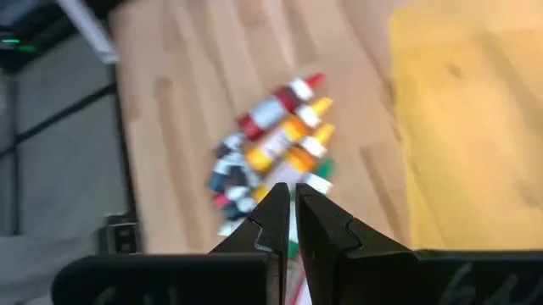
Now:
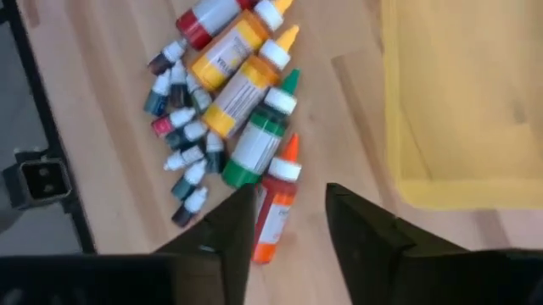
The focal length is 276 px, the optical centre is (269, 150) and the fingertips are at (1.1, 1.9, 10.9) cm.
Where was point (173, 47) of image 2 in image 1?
[232, 137]
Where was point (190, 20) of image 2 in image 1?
[247, 120]
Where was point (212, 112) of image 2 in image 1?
[260, 190]
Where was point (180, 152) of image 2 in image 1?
[231, 221]
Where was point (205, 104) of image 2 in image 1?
[255, 183]
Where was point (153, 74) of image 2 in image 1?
[214, 158]
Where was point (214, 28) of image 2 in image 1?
[265, 125]
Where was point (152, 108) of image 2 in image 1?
[212, 185]
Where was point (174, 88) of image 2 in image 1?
[231, 169]
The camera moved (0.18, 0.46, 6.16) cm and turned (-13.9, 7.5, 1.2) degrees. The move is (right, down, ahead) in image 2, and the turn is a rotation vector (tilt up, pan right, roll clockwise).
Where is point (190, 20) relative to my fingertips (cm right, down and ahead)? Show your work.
In image 1: (247, 120)
Lens distortion: small, but the parallax is too slight for a reliable depth
Estimated depth: about 25.0 cm
Right of the camera = (x - centre x) * depth / focal length = (190 - 269) * 25.0 / 276 = -7.2 cm
Down from the camera = (y - centre y) * depth / focal length = (20 - 150) * 25.0 / 276 = -11.8 cm
From the fingertips = (right, down, depth) - fingertips = (-7.2, -11.8, 25.0) - (1.1, 1.9, 10.9) = (-8.3, -13.7, 14.1) cm
Between the fingers? no
